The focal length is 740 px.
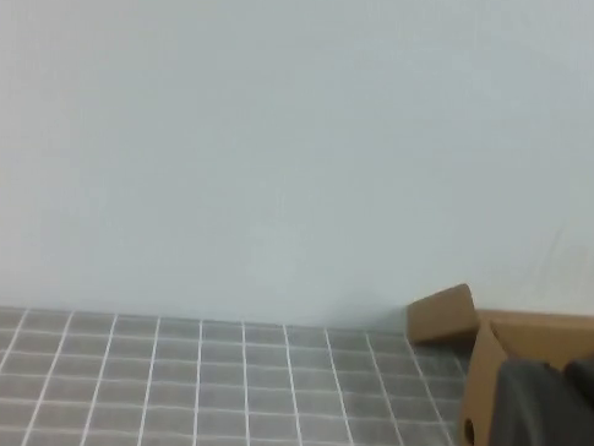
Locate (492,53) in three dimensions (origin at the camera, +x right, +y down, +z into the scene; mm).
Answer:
(165, -143, 643)

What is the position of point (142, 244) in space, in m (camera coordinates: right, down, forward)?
(-0.149, 0.021, 0.710)

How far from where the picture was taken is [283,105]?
651mm

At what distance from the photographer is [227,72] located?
2.078 feet

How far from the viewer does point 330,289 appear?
29.56 inches

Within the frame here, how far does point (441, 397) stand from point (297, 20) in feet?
1.202

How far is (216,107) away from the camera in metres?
0.647

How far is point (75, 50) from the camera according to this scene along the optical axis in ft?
2.023

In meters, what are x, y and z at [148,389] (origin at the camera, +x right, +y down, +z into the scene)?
(-0.135, 0.151, 0.664)

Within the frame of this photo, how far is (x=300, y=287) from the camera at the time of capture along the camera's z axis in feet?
2.450

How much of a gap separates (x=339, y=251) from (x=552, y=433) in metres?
0.642

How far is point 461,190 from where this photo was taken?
70.5cm

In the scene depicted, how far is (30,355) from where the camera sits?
2.274 ft

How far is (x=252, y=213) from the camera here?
701 millimetres

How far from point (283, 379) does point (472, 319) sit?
188 millimetres

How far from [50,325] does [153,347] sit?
0.366ft

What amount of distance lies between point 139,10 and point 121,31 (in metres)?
0.023

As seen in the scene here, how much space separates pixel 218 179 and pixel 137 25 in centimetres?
15.2
